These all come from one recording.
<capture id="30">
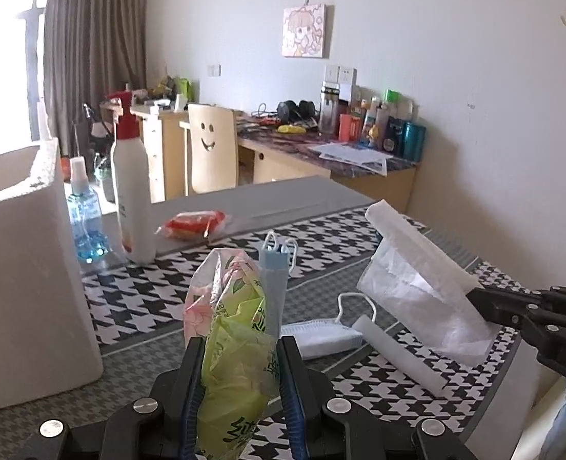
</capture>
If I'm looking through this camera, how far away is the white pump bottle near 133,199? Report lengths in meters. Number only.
0.31
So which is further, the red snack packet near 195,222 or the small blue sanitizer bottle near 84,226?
red snack packet
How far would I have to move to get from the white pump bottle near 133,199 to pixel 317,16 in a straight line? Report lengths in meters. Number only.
1.50
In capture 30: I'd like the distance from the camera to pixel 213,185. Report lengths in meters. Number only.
1.30
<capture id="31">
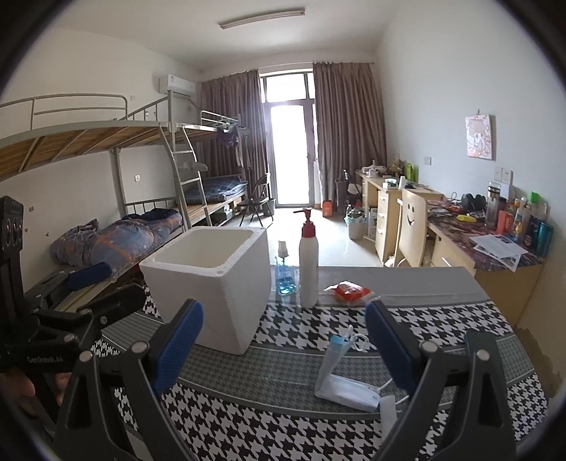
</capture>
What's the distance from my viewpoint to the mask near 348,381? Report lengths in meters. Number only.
0.25
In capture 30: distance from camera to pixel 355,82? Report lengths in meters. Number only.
1.33
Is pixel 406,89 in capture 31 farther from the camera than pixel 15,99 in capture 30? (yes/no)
No.
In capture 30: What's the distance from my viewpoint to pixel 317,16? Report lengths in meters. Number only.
1.33
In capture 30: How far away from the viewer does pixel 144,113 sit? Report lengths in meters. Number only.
1.81
